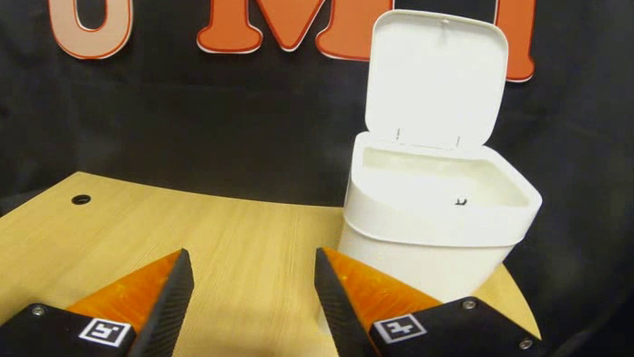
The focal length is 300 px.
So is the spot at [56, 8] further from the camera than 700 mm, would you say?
No.

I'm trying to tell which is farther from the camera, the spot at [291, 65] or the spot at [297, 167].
The spot at [297, 167].

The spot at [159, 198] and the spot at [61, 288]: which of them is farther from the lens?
The spot at [159, 198].

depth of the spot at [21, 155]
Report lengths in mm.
449 mm.

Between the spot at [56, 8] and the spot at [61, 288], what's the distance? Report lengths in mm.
605 mm.

